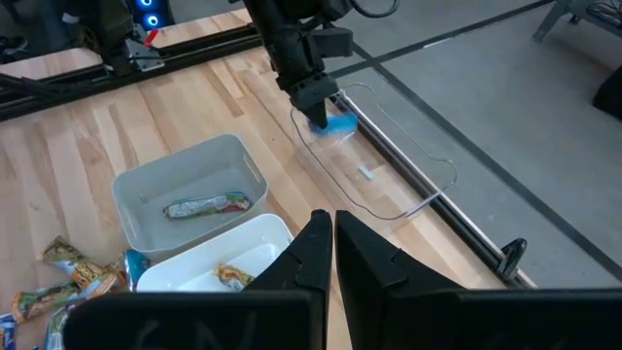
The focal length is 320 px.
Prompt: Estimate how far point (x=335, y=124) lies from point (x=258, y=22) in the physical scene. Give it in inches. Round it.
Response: Around 8 inches.

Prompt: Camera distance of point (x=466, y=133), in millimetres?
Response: Around 1911 millimetres.

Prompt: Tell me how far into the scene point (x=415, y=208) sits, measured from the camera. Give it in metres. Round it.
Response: Around 0.55 metres.

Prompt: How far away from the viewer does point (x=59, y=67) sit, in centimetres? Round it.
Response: Around 69 centimetres.

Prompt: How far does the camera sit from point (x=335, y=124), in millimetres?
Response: Around 540 millimetres.

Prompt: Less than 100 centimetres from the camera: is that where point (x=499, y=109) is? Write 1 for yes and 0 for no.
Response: 0

